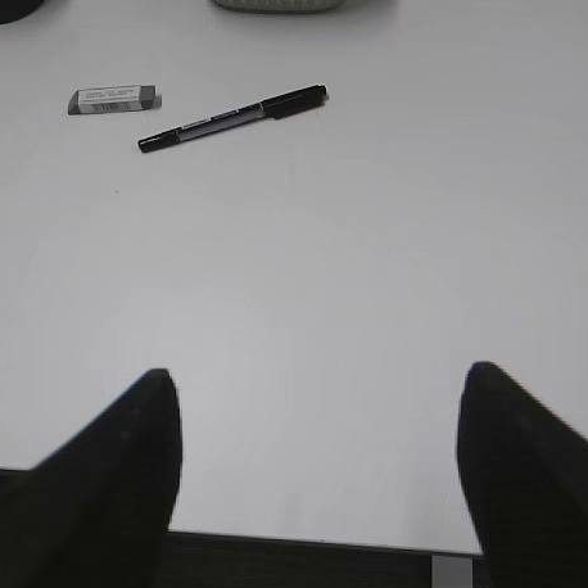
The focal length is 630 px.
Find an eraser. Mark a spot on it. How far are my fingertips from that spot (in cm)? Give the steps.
Where the fingertips would meet: pixel (322, 417), depth: about 12.1 cm
Eraser: pixel (114, 100), depth: about 45.0 cm
Forward = object depth - fingertip depth = 45.0 - 12.1 = 32.9 cm
Right of the fingertips: about -15.0 cm
Down from the fingertips: about -15.6 cm
Distance = sqrt(forward^2 + right^2 + down^2) = sqrt(32.9^2 + (-15.0)^2 + (-15.6)^2) = 39.4 cm
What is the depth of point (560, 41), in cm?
48.8
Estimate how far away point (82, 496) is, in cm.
7.7
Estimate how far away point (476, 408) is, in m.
0.11
